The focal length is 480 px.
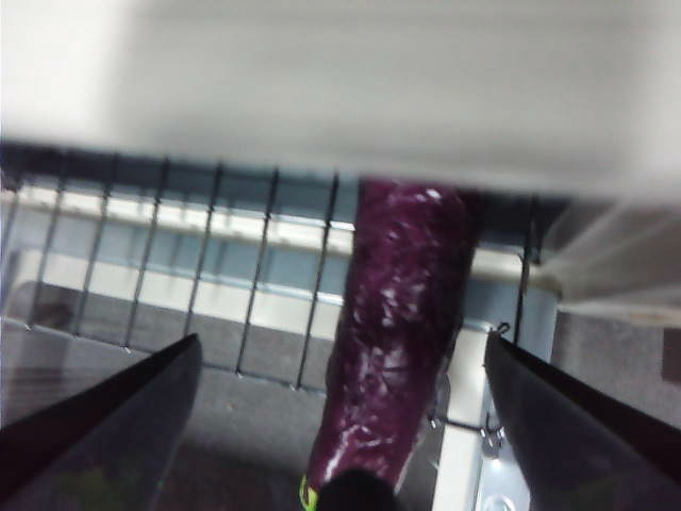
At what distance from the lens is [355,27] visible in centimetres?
7.5

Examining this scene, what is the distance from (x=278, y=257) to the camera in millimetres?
245

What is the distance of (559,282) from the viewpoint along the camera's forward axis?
8.25 inches

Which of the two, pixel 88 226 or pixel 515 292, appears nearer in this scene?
pixel 515 292

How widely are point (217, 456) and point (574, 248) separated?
19.3 centimetres

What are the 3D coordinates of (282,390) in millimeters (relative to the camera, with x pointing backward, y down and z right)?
(-239, 68, -33)

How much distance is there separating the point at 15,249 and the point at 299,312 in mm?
180

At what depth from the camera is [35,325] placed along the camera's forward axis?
0.276 m

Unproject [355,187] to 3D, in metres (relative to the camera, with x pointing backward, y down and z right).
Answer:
(-0.211, -0.029, 0.003)

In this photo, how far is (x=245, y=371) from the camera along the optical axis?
0.802 ft

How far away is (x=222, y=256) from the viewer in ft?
0.828

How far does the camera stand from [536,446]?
10.7 centimetres

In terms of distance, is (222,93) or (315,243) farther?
(315,243)

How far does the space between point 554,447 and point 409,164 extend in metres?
0.066

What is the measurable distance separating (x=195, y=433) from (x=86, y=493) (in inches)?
6.96

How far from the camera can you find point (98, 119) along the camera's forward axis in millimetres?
108

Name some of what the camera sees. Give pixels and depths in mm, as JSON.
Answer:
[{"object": "eggplant", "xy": [398, 340], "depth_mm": 126}]
